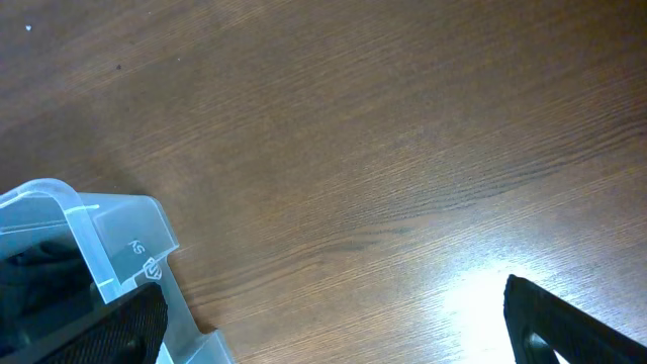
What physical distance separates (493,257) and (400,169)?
0.446 feet

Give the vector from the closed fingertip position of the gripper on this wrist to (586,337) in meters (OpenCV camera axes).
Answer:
(0.053, -0.004, -0.030)

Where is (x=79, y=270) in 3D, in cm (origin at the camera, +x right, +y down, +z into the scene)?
(-26.3, 9.7, 35.4)

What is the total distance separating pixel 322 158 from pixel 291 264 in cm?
12.1

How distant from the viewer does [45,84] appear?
1.218 ft

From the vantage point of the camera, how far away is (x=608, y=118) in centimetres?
33.7

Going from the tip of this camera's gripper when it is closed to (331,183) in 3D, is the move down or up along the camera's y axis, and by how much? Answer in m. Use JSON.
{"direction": "up", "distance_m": 0.032}

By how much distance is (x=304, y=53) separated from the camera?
35.4cm

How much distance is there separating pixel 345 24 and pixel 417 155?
159 millimetres

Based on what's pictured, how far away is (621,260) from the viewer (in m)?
0.340

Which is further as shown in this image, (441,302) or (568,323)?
(441,302)

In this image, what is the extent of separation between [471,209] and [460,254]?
0.160 ft

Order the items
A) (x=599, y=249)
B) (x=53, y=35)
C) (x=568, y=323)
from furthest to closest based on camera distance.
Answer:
1. (x=53, y=35)
2. (x=599, y=249)
3. (x=568, y=323)

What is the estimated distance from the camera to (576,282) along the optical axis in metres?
0.343

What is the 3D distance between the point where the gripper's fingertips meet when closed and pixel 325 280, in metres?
0.272

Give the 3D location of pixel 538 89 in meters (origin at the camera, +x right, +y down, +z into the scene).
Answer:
(0.228, -0.096, 0.340)

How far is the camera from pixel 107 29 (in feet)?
1.200

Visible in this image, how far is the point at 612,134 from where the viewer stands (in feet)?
1.106

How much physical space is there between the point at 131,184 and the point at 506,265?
0.420 meters

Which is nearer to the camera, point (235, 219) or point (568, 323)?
point (568, 323)

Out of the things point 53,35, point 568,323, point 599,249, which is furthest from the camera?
point 53,35

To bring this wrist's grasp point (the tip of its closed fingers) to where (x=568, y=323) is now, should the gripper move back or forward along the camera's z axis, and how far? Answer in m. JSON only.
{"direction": "back", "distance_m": 0.026}

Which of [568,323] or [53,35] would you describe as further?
[53,35]

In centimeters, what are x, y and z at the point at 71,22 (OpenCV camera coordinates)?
(-28.3, -17.9, 36.8)

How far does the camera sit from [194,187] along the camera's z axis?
363 millimetres

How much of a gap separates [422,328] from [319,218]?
0.161 m

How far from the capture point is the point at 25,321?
1.066 feet
